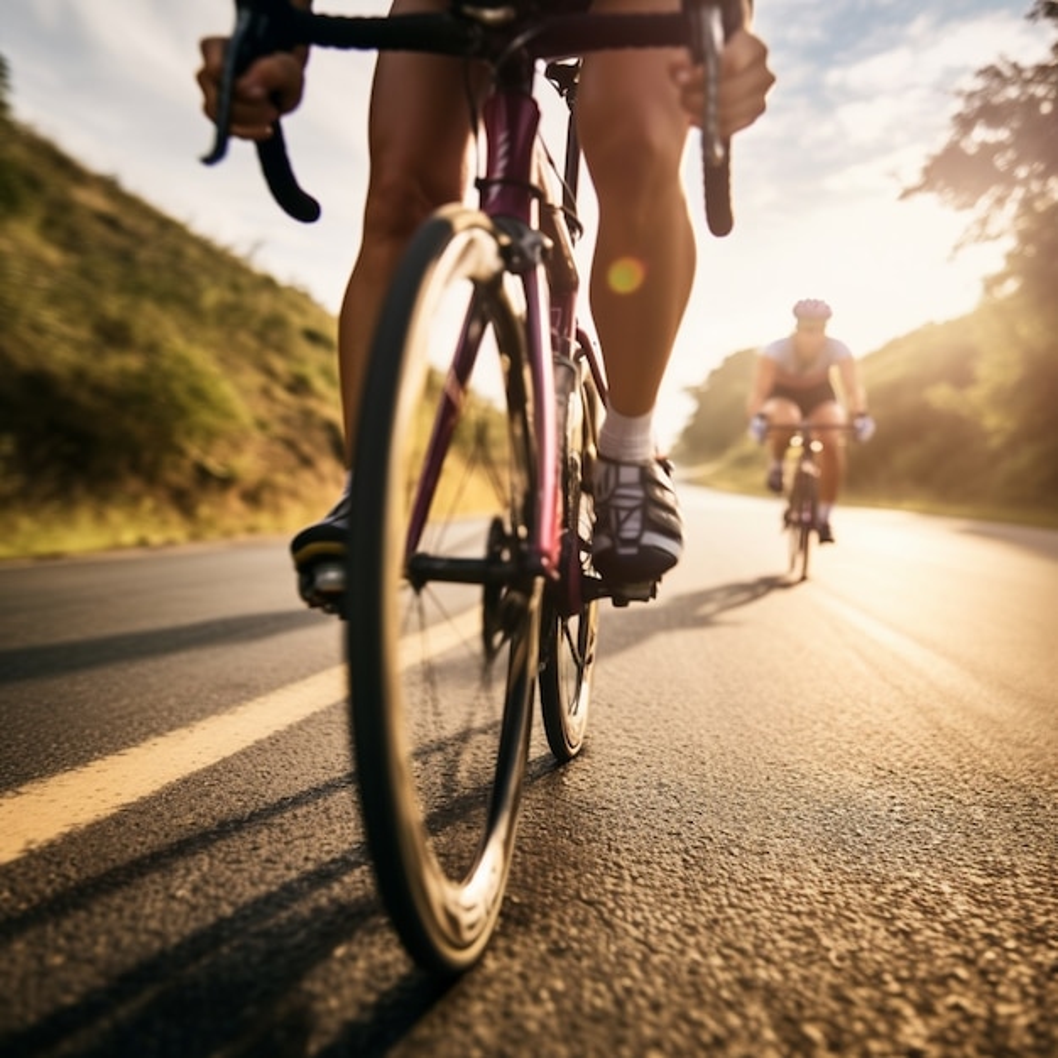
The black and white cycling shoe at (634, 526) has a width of 0.10 metres.
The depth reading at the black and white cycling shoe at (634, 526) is 1.42 metres.
